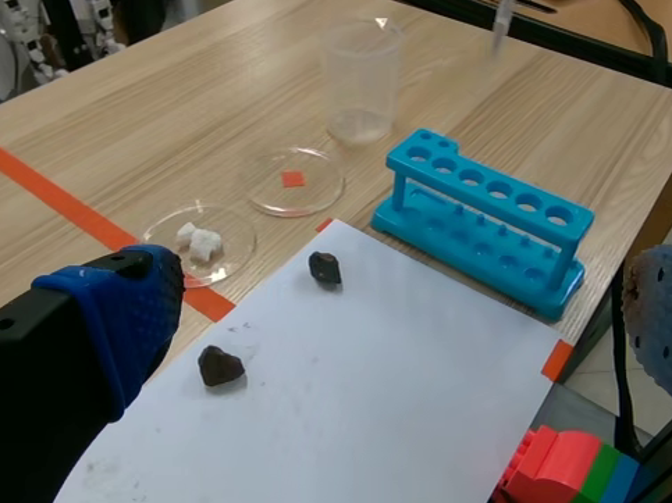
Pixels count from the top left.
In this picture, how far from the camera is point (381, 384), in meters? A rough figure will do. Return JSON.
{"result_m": 0.35}

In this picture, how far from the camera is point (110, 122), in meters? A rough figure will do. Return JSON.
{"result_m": 0.56}

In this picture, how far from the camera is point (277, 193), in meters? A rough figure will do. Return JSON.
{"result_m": 0.49}

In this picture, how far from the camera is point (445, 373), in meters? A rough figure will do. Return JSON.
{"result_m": 0.36}

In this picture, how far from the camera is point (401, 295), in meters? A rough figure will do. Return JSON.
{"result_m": 0.41}

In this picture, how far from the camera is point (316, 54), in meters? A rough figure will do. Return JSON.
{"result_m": 0.68}

